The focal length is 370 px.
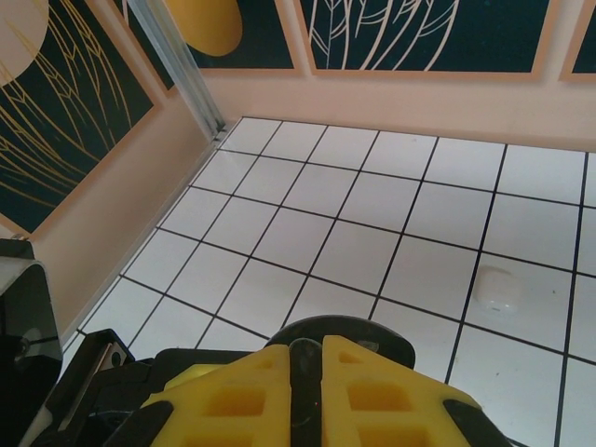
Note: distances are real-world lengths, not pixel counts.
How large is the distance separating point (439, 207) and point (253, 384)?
495 millimetres

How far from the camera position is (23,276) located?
83 mm

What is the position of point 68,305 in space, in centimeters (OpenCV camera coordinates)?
(-37.8, 12.9, 60.1)

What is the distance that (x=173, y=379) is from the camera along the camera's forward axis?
0.12m

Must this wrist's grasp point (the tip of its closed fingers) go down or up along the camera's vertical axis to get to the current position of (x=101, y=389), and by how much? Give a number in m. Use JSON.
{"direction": "down", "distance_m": 0.019}

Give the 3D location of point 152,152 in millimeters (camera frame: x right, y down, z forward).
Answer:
(-280, -145, 705)

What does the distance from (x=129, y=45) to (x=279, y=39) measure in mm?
260

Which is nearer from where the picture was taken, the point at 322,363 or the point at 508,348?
the point at 322,363

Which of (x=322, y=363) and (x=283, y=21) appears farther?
(x=283, y=21)

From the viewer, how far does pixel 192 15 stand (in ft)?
2.04

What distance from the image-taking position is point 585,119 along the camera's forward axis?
483 mm

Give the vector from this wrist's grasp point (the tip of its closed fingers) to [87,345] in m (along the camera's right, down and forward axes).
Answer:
(-0.085, 0.012, 0.051)

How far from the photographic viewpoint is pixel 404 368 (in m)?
0.07

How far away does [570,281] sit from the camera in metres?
0.41

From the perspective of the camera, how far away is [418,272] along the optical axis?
467mm

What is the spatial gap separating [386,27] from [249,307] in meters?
0.43

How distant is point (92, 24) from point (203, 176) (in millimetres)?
290

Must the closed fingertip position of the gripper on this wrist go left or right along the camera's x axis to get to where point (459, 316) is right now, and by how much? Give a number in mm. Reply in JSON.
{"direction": "right", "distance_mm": 185}

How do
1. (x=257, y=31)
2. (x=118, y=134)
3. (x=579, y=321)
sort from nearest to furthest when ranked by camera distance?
(x=579, y=321)
(x=257, y=31)
(x=118, y=134)

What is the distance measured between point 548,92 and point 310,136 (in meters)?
0.37

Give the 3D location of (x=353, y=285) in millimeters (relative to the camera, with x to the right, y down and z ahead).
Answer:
(73, 76, 481)

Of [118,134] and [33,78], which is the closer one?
[33,78]

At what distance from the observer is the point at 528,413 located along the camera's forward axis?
0.35m

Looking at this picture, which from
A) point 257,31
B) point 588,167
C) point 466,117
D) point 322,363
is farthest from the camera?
point 257,31

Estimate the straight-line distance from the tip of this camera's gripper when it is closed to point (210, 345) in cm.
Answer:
42.5

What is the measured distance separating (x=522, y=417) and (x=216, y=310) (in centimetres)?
37.4

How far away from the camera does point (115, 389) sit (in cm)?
12.0
